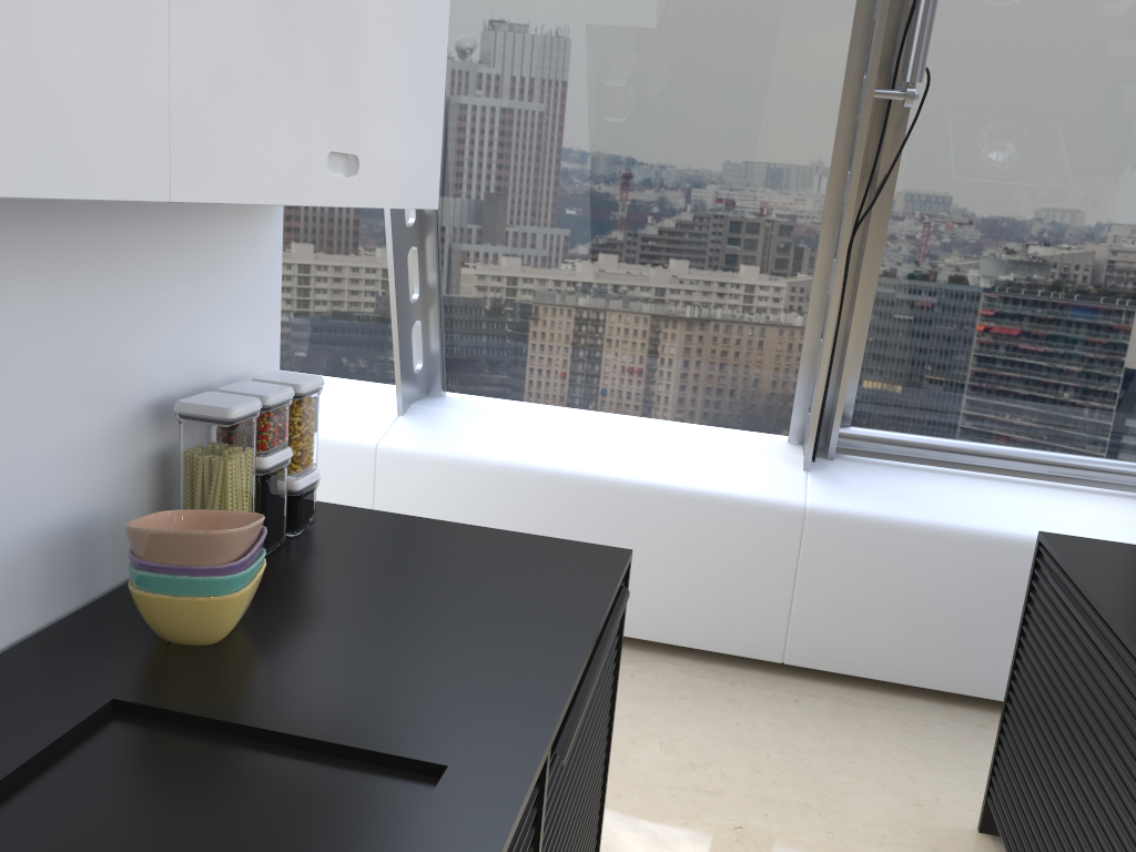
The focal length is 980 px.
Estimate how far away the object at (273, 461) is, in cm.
187.6
